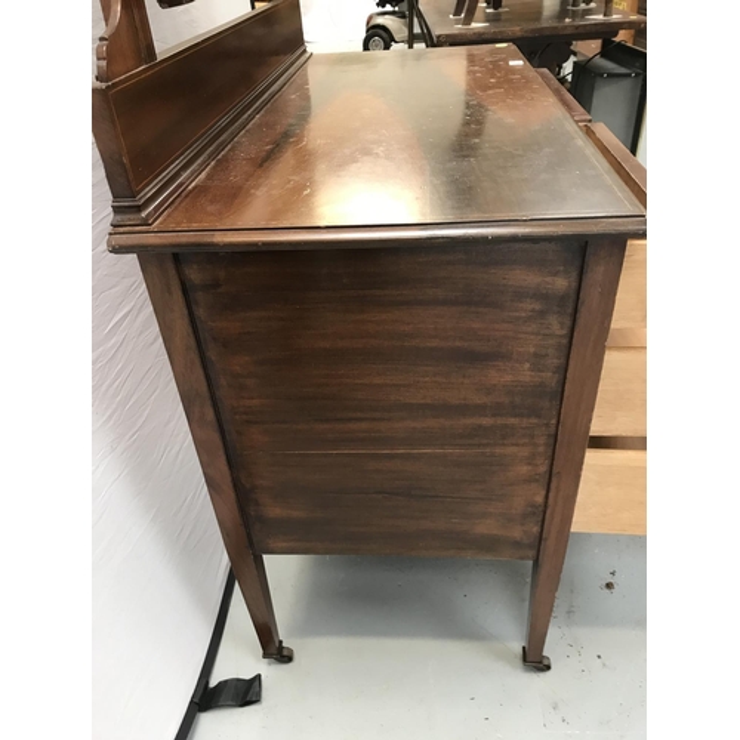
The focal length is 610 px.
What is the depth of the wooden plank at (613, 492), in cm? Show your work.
Edge pixels: (608, 449), (608, 533)
Actual size ≈ 12.7 cm
Size in the image = 533 - 449 = 84 px
Distance from the camera = focal length × actual size / size in the image = 610 × 12.7 / 84 = 92.2 cm
